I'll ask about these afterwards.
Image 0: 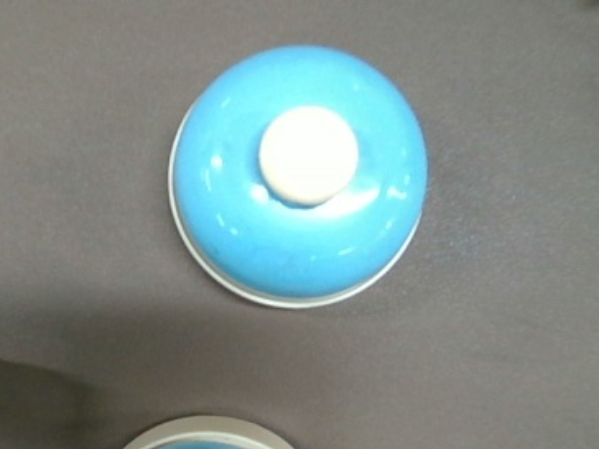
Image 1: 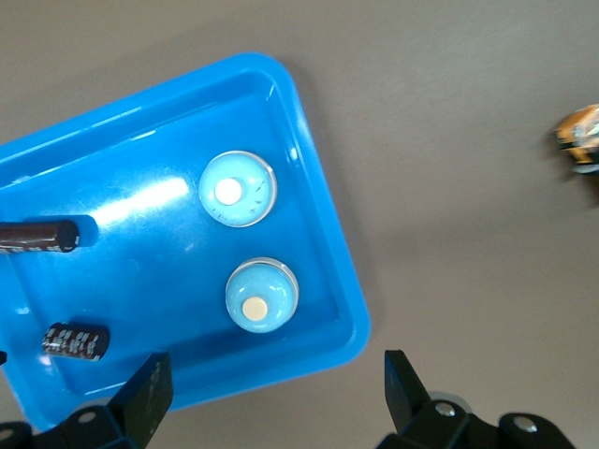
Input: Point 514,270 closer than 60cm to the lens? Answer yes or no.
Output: Yes
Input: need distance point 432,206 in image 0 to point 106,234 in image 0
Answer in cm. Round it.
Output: 8cm
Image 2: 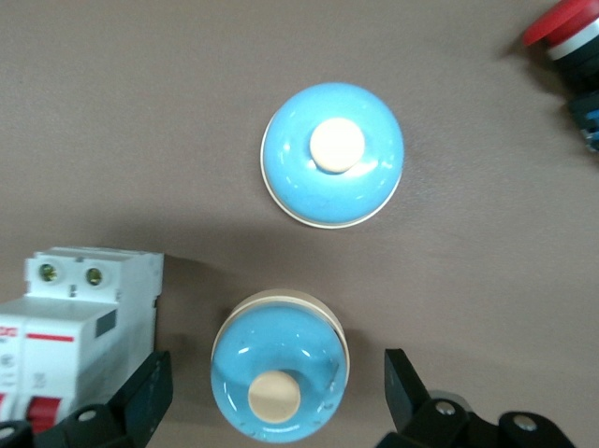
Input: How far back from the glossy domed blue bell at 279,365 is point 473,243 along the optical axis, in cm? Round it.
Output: 3cm
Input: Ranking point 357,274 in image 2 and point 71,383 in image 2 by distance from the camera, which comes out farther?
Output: Point 357,274 in image 2
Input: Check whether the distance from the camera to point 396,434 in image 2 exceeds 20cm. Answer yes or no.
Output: No
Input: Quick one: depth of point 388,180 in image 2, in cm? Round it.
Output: 14cm
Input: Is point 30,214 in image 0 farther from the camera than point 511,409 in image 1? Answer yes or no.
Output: No
